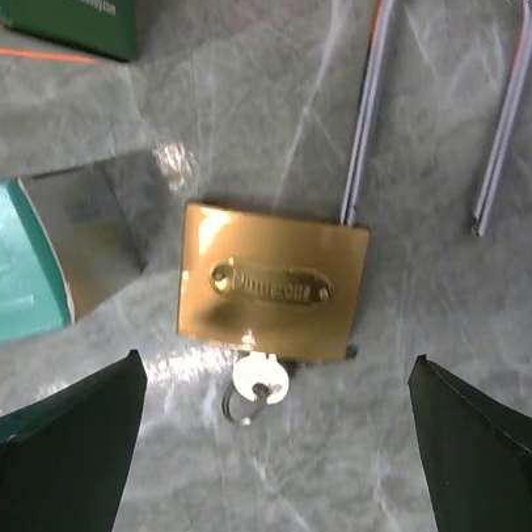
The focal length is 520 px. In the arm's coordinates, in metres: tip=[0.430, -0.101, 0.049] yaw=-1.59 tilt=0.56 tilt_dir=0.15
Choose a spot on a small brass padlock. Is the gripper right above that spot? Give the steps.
Small brass padlock: at (270, 283)
Going straight down, the gripper lands at: (282, 347)
Gap right in the image ≈ -0.003 m
Gap up in the image ≈ 0.021 m
Image right, in the arm's axes = (cos(yaw), sin(yaw)) = (cos(-1.59), sin(-1.59)) = (-0.019, -1.000)
Image up, in the arm's axes = (-sin(yaw), cos(yaw)) = (1.000, -0.019)
Move = gap right · image right + gap up · image up = -0.003 · (-0.019, -1.000) + 0.021 · (1.000, -0.019) = (0.021, 0.003) m
Goal = tip + move = (0.430, -0.101) + (0.021, 0.003) = (0.451, -0.098) m
Distance to move = √(0.021² + 0.003²) = 0.021 m
Lined up (within 0.02 m)? 0.021 ≥ 0.02, so no
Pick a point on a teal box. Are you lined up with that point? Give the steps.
Teal box: at (4, 261)
Going straight down, the gripper lands at: (282, 347)
Gap right in the image ≈ -0.066 m
Gap up in the image ≈ 0.036 m
Image right, in the arm's axes = (cos(yaw), sin(yaw)) = (cos(-1.59), sin(-1.59)) = (-0.019, -1.000)
Image up, in the arm's axes = (-sin(yaw), cos(yaw)) = (1.000, -0.019)
Move = gap right · image right + gap up · image up = -0.066 · (-0.019, -1.000) + 0.036 · (1.000, -0.019) = (0.037, 0.065) m
Goal = tip + move = (0.430, -0.101) + (0.037, 0.065) = (0.467, -0.036) m
Distance to move = √(0.037² + 0.065²) = 0.075 m
Lined up (within 0.02 m)? 0.075 ≥ 0.02, so no
